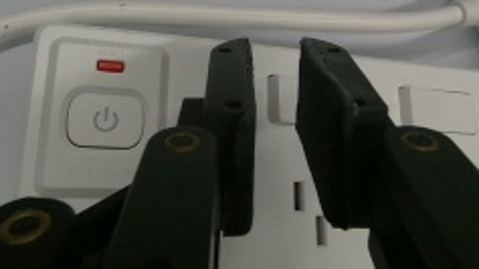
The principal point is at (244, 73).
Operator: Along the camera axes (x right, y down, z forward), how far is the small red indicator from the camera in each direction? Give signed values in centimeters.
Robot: (-3.5, -0.2, 11.1)
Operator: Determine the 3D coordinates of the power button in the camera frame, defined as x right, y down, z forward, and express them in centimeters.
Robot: (-3.4, 1.0, 10.7)
